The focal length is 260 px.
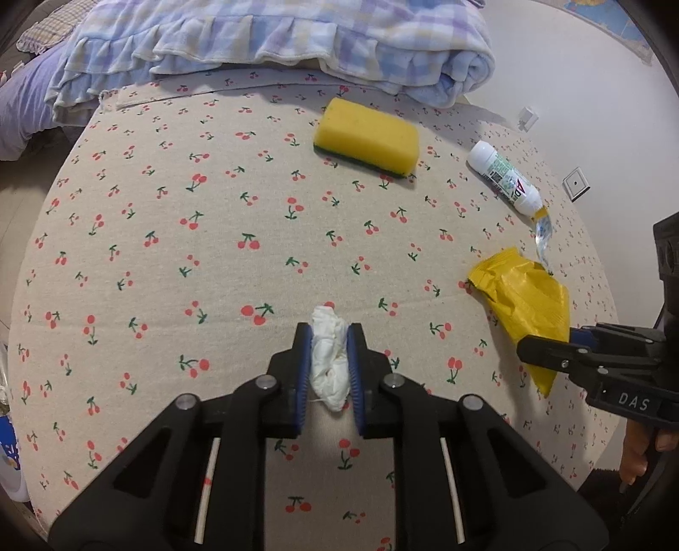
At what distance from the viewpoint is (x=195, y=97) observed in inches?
8.48

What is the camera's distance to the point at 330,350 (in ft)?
0.384

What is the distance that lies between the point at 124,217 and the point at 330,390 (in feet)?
0.575

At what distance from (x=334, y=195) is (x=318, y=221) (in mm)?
28

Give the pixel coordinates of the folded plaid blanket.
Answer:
[275,38]

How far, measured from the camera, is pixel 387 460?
0.376 ft

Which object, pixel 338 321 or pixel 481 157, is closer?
pixel 338 321

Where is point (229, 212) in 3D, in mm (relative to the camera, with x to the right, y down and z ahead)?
(-67, -36, 163)

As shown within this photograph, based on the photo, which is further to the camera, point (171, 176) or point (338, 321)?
point (171, 176)

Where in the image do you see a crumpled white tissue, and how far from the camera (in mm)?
(328, 360), 116 mm

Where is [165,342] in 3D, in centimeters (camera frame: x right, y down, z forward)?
(-8.9, 4.1, 11.8)

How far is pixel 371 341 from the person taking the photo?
5.76 inches

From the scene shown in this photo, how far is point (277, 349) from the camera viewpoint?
5.22 inches

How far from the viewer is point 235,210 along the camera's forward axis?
16.4 cm

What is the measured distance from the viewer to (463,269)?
0.615ft

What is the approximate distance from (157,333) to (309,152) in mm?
177

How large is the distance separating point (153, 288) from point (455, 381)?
0.647ft

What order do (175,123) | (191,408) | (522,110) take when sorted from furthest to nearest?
(522,110)
(175,123)
(191,408)

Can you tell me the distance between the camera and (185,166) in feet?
0.564
